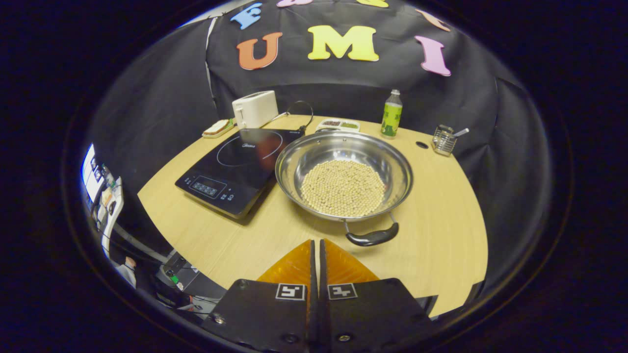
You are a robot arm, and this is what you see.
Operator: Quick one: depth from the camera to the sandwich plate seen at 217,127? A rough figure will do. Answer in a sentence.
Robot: The distance between the camera and the sandwich plate seen at 217,127 comes out to 60 cm.
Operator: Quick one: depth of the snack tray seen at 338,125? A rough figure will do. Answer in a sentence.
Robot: The distance between the camera and the snack tray seen at 338,125 comes out to 60 cm.
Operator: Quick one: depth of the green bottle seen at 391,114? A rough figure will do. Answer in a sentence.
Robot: The distance between the camera and the green bottle seen at 391,114 comes out to 46 cm.
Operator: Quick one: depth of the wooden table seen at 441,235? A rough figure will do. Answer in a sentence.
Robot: The distance between the camera and the wooden table seen at 441,235 comes out to 22 cm.
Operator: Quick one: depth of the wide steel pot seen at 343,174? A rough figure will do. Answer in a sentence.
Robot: The distance between the camera and the wide steel pot seen at 343,174 comes out to 35 cm.
